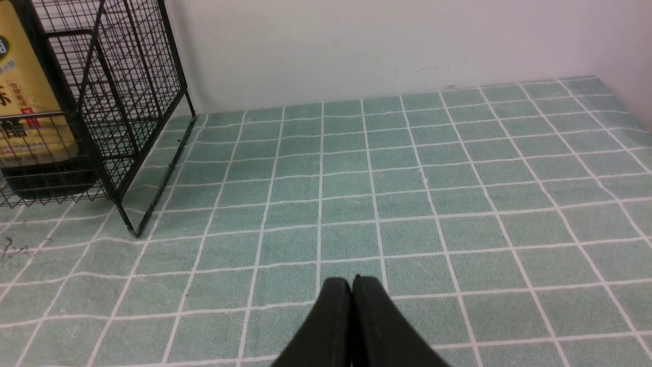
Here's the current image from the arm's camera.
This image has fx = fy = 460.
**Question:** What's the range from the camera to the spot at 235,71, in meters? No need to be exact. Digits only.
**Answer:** 0.56

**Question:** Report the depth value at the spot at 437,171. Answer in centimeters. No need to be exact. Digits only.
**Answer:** 44

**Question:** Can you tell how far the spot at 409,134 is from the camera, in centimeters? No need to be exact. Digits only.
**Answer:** 50

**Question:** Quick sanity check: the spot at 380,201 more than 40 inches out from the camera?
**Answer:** nope

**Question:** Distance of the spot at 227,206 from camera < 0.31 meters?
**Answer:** nope

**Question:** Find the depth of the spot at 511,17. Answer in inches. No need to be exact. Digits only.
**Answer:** 21

